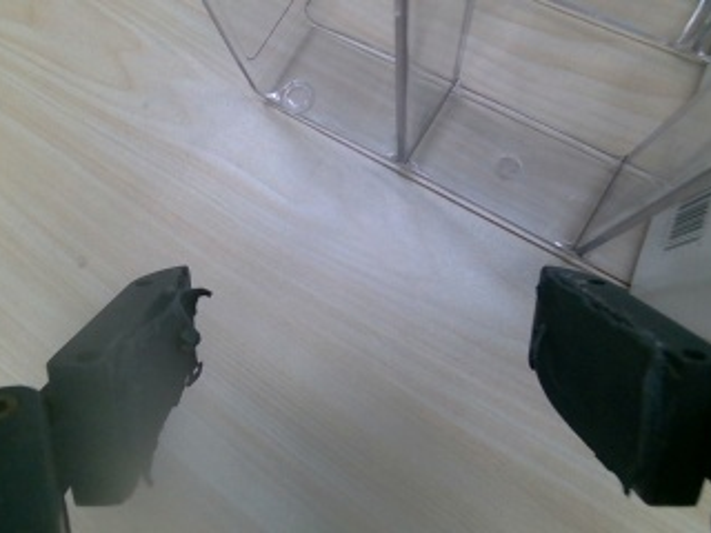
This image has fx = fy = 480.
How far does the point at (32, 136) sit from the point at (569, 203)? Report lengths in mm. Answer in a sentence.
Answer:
The distance from the point at (569, 203) to the point at (32, 136) is 267 mm.
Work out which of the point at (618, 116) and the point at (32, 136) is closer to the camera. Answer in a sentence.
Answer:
Between the point at (618, 116) and the point at (32, 136), the lens is nearest to the point at (618, 116).
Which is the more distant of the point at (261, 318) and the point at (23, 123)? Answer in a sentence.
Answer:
In this photo, of the point at (261, 318) and the point at (23, 123), the more distant one is the point at (23, 123).
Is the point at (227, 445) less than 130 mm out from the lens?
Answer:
No
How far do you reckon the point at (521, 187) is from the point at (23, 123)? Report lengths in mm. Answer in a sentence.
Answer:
The point at (521, 187) and the point at (23, 123) are 255 mm apart.
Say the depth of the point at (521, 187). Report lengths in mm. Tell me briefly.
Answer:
The point at (521, 187) sits 209 mm from the camera.
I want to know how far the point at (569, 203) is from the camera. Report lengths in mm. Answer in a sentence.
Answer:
The camera sees the point at (569, 203) at a depth of 206 mm.
